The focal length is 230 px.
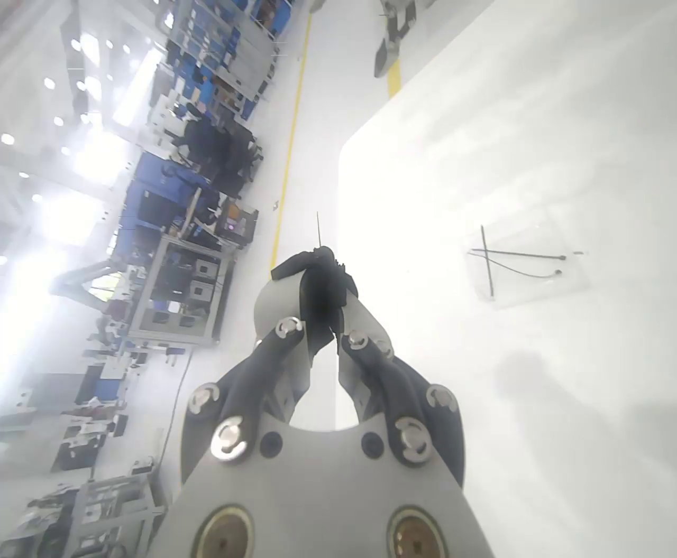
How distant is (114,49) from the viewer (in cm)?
547.0

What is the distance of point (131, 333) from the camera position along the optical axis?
2.49 m

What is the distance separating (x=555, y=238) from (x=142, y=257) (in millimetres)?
3704

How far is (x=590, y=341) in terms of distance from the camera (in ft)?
0.78

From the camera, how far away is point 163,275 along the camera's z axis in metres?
3.16

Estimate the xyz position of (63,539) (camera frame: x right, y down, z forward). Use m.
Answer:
(-2.592, 2.593, 2.325)

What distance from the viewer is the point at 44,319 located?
5.89 metres

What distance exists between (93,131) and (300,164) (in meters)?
6.89

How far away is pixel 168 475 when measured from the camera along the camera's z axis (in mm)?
2989

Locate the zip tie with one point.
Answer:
[319,232]

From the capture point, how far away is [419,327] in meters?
0.38

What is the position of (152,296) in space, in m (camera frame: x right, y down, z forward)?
(-2.250, 0.250, 3.058)

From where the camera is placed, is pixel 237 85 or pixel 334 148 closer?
pixel 334 148

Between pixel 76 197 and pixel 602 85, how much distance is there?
882.8cm

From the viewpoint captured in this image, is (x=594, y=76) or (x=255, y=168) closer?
(x=594, y=76)

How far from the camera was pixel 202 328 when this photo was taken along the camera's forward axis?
2970 millimetres

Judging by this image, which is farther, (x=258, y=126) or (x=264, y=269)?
(x=258, y=126)

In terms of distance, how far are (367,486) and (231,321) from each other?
310.7 cm
